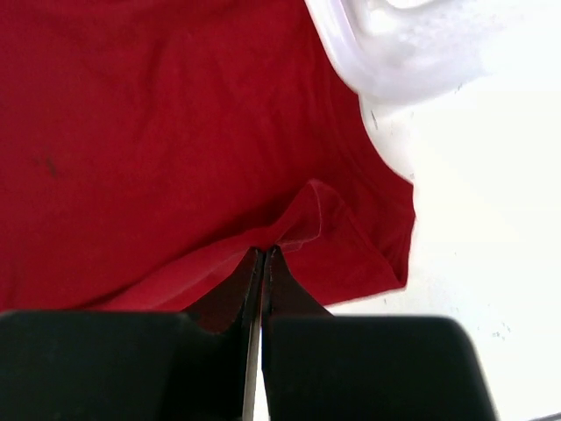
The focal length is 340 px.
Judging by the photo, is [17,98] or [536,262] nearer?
[17,98]

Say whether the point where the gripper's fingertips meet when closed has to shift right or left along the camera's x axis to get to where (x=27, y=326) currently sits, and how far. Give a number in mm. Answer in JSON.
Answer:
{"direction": "left", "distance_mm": 18}

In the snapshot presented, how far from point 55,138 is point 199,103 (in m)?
0.121

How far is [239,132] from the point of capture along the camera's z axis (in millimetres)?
269

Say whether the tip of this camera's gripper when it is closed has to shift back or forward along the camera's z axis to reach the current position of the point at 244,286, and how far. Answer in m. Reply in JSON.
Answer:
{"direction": "back", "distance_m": 0.053}

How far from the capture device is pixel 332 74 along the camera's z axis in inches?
9.91

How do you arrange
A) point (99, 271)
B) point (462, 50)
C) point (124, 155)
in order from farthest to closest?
point (99, 271), point (124, 155), point (462, 50)

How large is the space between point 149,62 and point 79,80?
0.186 ft

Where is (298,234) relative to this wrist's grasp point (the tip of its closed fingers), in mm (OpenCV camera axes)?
(21, -1, 138)

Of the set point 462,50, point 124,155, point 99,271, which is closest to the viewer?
point 462,50

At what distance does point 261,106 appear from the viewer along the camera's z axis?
10.30 inches

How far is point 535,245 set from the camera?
29.6 cm

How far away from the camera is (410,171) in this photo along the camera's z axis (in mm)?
276

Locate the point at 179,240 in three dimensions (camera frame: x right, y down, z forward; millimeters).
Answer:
(-89, 22, 302)

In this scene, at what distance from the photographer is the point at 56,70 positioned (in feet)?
0.838

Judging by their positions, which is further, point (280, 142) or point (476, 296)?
point (476, 296)

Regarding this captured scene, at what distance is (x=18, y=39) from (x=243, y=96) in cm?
16.8

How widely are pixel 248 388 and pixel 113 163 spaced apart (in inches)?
10.12

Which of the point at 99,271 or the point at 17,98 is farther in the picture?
the point at 99,271

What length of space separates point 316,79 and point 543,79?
0.548ft

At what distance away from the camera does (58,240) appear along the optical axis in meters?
0.305

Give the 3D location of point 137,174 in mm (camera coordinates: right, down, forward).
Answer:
(-118, -34, 282)

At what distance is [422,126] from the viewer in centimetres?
26.4

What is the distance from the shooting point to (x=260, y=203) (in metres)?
0.289

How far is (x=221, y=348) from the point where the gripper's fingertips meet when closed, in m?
0.104

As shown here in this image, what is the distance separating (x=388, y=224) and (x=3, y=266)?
35.3 centimetres

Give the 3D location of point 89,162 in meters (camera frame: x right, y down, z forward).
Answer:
(-0.156, -0.043, 0.279)
